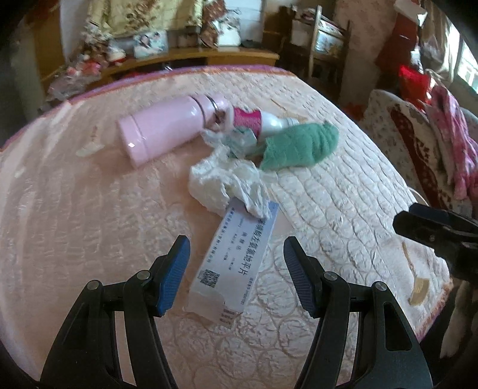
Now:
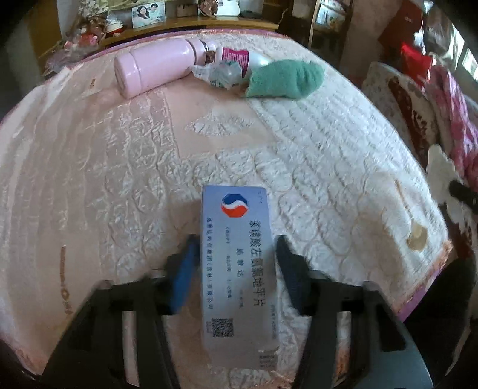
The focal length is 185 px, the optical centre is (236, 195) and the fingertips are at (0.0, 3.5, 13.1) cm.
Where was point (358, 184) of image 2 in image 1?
[367, 259]
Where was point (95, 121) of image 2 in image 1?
[102, 192]
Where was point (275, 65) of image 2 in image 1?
[290, 135]
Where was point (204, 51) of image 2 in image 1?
[213, 111]
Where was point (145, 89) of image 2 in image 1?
[151, 158]
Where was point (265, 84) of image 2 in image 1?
[280, 159]
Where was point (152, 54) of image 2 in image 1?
[157, 117]
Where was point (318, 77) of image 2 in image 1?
[333, 141]
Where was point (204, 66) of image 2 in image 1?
[215, 134]
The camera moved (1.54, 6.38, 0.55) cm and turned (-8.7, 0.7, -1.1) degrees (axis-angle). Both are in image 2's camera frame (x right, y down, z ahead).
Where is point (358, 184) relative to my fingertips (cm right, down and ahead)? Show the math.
Match in image 1: (367, 259)
Lens distortion: too large to triangulate
Depth: about 17.0 cm
Right of the camera: about 13.3 cm
Down from the camera: about -1.3 cm
From the fingertips = (right, down, depth) - fingertips = (13.3, -1.3, 17.0) - (0.0, 3.5, 13.1) = (13.3, -4.8, 3.9) cm
Between the fingers? no
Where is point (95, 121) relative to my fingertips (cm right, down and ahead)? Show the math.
Match in image 1: (102, 192)
Lens distortion: too large to triangulate
Depth: about 18.2 cm
Right of the camera: about -19.3 cm
Down from the camera: about -10.1 cm
From the fingertips = (right, down, depth) - fingertips = (-19.3, -10.1, 18.2) - (0.0, 3.5, 13.1) = (-19.3, -13.6, 5.1) cm
Between the fingers? no
